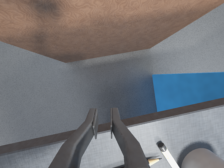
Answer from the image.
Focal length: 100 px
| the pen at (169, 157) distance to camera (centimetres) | 15.5 |
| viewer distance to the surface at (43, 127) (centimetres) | 102.3 |
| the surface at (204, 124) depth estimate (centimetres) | 16.7 |
